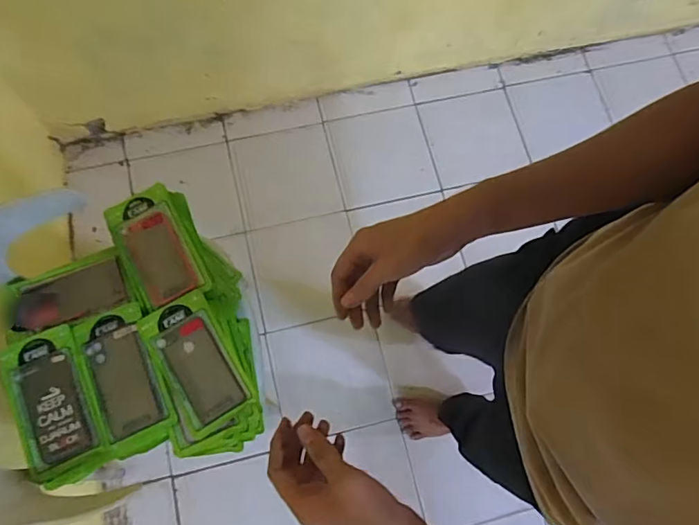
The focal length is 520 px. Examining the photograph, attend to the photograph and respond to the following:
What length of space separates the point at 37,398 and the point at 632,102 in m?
1.763

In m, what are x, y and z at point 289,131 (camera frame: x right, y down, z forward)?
(-0.178, -0.389, 1.536)

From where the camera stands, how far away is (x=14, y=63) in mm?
1086

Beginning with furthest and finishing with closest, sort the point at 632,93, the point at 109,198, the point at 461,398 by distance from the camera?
the point at 632,93
the point at 109,198
the point at 461,398

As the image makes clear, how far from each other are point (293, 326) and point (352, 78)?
74.2 centimetres

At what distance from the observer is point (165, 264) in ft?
2.824

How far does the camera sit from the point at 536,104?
158.9cm

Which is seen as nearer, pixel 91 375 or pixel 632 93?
pixel 91 375

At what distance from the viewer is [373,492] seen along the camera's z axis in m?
0.386

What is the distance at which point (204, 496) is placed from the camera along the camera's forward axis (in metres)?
1.284

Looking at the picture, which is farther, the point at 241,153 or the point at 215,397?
the point at 241,153

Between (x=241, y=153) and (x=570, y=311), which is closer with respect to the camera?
(x=570, y=311)

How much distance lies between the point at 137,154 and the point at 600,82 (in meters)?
1.440

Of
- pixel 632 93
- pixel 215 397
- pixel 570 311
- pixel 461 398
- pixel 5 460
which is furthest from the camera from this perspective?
pixel 632 93

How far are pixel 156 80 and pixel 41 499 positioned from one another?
3.206 ft

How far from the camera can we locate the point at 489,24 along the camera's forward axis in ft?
4.771

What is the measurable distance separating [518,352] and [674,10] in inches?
63.16

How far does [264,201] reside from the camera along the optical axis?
1466 mm

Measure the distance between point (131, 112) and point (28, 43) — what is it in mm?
340

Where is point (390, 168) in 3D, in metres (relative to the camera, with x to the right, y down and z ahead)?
(0.121, -0.277, 1.521)

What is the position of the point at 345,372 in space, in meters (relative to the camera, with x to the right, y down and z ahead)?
(-0.012, 0.289, 1.357)

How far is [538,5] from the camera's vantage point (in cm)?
142.9

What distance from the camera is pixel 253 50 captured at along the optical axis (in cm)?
129.2
